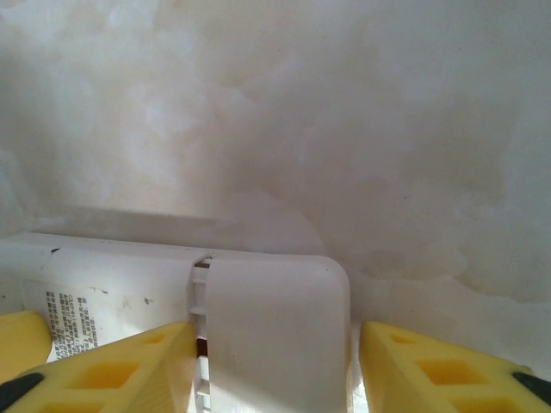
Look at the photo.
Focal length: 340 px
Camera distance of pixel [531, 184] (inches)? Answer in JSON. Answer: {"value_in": 3.0}
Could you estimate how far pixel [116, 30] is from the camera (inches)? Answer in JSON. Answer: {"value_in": 4.3}
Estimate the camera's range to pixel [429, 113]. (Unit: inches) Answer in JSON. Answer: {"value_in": 3.2}
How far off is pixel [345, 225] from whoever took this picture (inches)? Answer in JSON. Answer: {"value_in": 3.7}
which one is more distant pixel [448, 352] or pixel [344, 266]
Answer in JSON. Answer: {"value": "pixel [344, 266]"}
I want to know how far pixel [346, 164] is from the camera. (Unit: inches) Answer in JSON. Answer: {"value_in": 3.6}
